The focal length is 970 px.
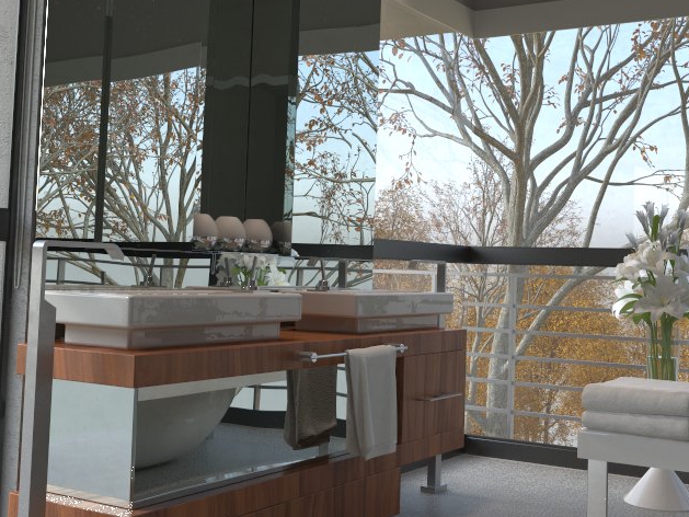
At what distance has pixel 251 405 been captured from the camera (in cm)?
295

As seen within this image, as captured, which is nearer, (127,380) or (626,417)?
(127,380)

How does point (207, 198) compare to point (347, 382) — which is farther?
point (207, 198)

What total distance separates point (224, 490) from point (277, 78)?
5.57 feet

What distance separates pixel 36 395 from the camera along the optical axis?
97.2 inches

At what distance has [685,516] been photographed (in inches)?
152

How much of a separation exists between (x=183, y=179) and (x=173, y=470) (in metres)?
1.01

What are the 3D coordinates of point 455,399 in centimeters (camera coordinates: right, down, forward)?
(45, 57, 394)

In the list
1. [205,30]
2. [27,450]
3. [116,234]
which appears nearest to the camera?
[27,450]

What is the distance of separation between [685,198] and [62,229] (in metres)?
14.8

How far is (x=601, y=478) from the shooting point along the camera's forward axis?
2.73m

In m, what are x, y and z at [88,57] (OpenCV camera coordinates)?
(-0.77, -0.60, 2.93)

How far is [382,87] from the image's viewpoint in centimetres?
654

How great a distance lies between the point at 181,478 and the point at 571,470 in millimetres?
2571

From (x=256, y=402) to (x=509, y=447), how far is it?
2.33m

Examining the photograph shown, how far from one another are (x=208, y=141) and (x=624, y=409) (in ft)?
6.09

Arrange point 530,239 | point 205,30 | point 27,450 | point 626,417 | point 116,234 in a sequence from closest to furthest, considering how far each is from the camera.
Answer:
point 27,450
point 626,417
point 116,234
point 205,30
point 530,239

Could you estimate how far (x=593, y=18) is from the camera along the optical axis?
471 cm

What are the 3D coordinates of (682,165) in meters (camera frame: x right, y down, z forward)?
(2.28, -0.62, 6.41)

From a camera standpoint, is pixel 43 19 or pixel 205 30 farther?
pixel 205 30

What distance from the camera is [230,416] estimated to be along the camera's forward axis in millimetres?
2869

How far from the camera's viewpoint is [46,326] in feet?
8.16

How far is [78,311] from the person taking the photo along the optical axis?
265cm
